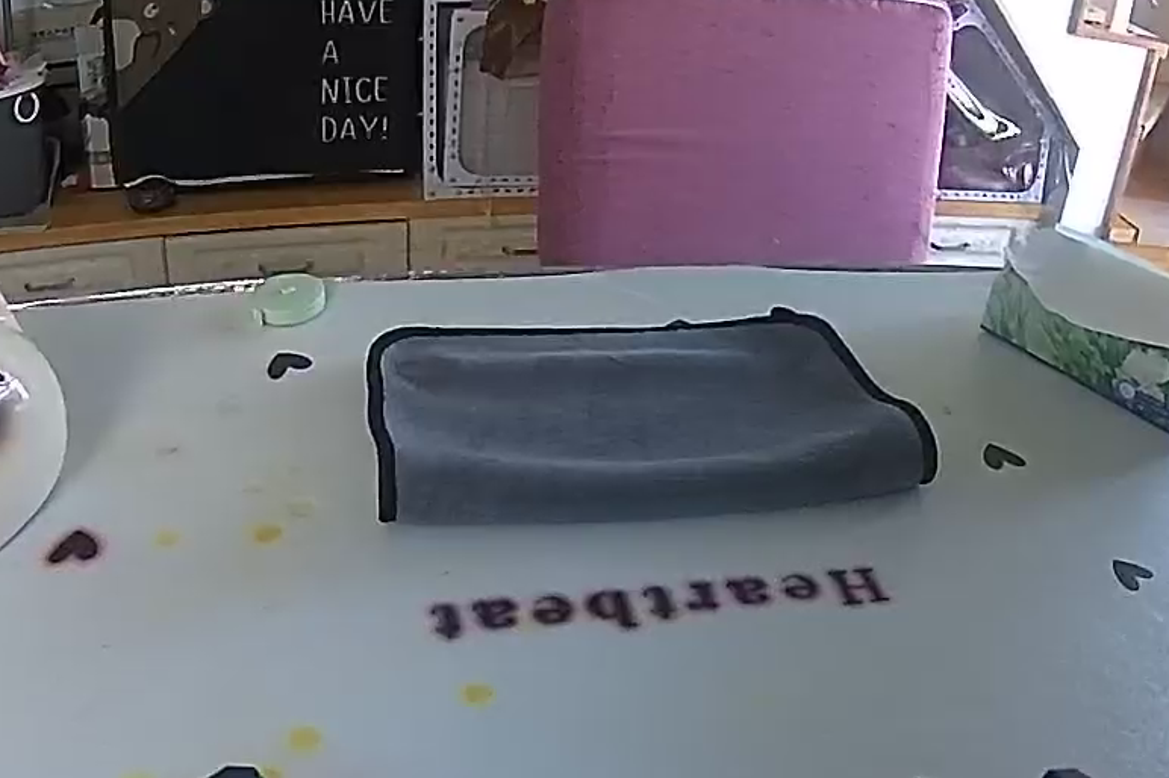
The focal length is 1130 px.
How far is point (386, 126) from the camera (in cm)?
206.7
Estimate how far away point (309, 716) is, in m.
0.455
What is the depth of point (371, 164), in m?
2.107
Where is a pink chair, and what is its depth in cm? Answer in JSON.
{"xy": [747, 124], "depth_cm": 190.9}
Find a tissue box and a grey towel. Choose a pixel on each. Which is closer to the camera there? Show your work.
Tissue box: pixel (1118, 351), depth ≈ 70.5 cm
Grey towel: pixel (641, 423), depth ≈ 63.4 cm
Depths: 63.4 < 70.5
Answer: grey towel
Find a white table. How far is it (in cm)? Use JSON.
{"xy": [656, 745], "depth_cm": 46.4}
